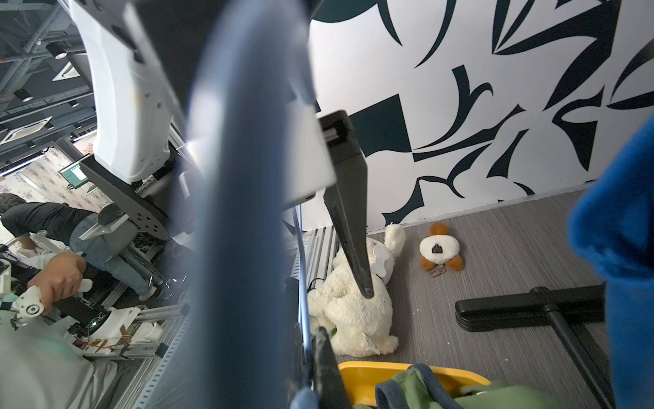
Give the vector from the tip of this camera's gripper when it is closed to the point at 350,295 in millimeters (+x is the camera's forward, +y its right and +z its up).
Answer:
(302, 60, -94)

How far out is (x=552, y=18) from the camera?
370mm

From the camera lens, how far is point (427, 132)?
0.514 metres

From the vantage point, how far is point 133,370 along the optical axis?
2.209ft

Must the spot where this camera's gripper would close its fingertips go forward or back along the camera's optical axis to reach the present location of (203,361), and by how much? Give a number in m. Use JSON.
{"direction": "back", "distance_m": 0.047}

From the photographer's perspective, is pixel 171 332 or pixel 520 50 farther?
pixel 171 332

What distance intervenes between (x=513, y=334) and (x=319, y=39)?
1.885 ft

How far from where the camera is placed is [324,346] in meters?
0.080

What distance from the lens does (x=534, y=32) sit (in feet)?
1.260

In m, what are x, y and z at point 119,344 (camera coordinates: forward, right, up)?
(0.738, -0.631, -0.417)

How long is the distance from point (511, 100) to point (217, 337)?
1.999ft

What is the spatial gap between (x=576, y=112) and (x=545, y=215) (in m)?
0.188

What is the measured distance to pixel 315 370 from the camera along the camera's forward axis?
7.1 centimetres

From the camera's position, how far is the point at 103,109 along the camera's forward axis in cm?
23.9

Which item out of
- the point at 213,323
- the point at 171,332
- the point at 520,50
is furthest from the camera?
the point at 171,332

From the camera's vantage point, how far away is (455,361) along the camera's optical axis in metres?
0.353

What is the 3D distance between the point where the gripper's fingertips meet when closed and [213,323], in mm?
59

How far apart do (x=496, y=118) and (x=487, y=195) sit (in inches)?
7.33

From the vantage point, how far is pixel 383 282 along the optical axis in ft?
1.485

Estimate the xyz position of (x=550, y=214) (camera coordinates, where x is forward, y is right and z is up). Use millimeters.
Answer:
(445, 460, -15)

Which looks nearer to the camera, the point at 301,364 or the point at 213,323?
the point at 213,323

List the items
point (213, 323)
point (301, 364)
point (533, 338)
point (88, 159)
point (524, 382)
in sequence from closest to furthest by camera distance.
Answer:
1. point (213, 323)
2. point (301, 364)
3. point (88, 159)
4. point (524, 382)
5. point (533, 338)

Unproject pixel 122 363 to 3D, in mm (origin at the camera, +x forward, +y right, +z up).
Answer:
(776, -654, -497)

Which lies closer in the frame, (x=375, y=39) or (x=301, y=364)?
(x=301, y=364)

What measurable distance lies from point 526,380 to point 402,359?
0.159 m

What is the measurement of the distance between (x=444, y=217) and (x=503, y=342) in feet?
0.909

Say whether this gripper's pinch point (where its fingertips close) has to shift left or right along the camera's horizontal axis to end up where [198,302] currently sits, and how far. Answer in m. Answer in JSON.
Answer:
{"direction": "left", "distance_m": 0.025}
